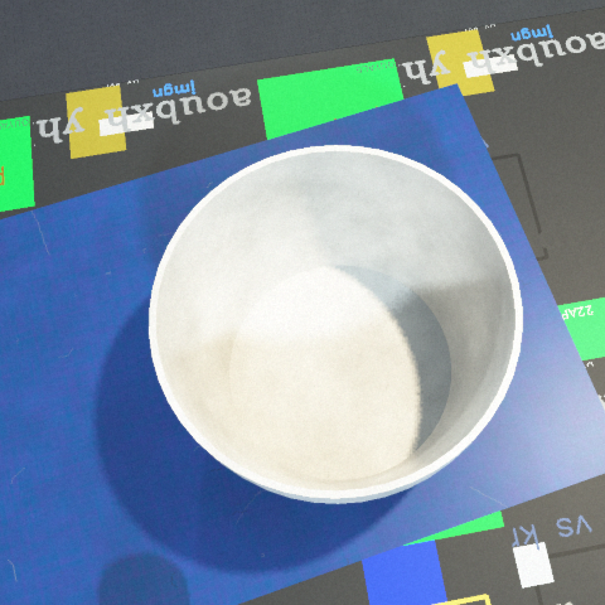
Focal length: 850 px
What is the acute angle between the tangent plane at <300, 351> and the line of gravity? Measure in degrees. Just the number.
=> 90
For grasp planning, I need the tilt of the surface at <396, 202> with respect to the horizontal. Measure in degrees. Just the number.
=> 83
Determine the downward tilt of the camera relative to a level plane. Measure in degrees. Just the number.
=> 70
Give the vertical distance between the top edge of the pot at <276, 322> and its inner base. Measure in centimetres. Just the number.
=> 11.8
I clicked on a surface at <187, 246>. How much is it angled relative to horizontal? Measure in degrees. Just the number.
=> 88
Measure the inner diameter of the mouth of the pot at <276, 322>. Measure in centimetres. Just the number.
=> 19.4
